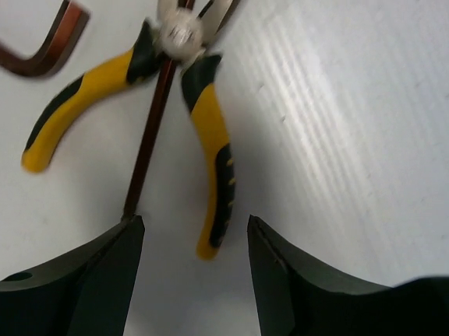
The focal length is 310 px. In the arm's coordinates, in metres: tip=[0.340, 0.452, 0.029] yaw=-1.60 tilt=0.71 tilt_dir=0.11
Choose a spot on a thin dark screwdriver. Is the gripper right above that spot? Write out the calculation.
Thin dark screwdriver: pixel (153, 115)
Spot straight below the gripper: (197, 219)
Gap right in the picture: about -0.021 m
Gap up in the picture: about 0.052 m
Picture right, in the arm's axes = (cos(yaw), sin(yaw)) = (cos(-1.60), sin(-1.60)) = (-0.029, -1.000)
Picture up, in the arm's axes = (-sin(yaw), cos(yaw)) = (1.000, -0.029)
Move = gap right * picture right + gap up * picture up = -0.021 * (-0.029, -1.000) + 0.052 * (1.000, -0.029) = (0.053, 0.019) m
Target = tip + move = (0.340, 0.452) + (0.053, 0.019) = (0.393, 0.471) m
Length of the move = sqrt(0.053^2 + 0.019^2) = 0.056 m
Lined up (within 0.02 m)? 0.056 >= 0.02, so no
